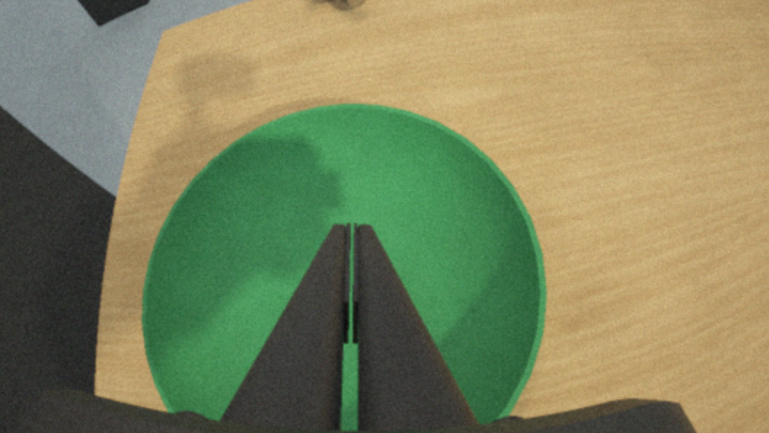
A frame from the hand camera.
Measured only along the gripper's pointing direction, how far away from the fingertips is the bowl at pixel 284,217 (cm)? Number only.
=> 10.9
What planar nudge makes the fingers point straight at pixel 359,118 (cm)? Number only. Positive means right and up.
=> [0.3, 0.2]
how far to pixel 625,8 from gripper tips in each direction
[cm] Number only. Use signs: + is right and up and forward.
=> [23.1, 8.5, 21.2]
